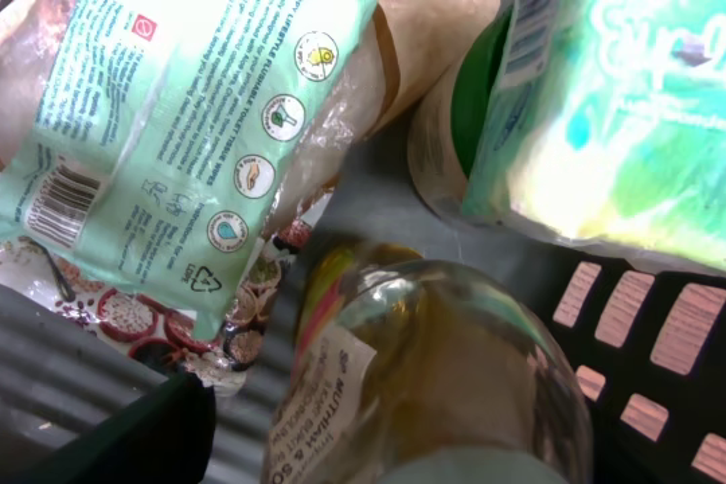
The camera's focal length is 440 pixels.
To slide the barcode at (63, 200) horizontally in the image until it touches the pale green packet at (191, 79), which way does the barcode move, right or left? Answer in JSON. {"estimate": "right"}
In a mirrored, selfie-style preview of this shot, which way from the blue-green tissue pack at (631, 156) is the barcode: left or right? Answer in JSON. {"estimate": "right"}
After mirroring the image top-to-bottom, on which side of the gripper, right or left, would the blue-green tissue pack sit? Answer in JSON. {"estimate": "right"}
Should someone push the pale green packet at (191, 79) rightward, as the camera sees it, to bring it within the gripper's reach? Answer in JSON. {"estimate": "yes"}
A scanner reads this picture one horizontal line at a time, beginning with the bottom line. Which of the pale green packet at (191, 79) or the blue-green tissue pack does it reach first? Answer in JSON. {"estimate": "the blue-green tissue pack"}
